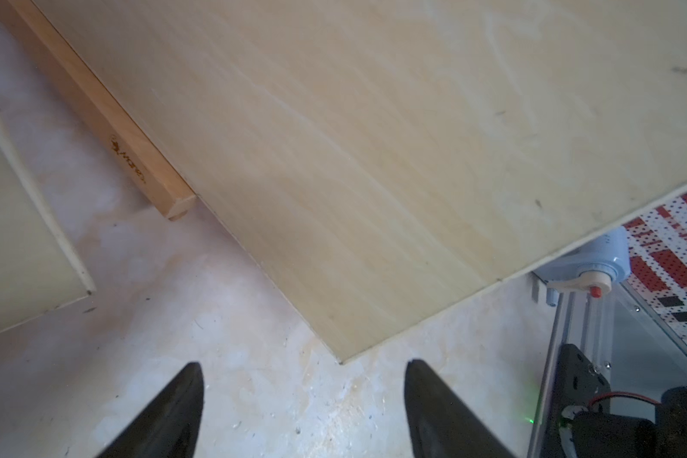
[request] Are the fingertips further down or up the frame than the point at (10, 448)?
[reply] up
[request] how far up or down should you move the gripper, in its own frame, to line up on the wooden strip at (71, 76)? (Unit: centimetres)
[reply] 7.6 centimetres up
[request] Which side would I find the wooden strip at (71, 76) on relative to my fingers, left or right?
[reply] left
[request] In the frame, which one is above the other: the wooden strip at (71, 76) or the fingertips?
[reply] the wooden strip at (71, 76)
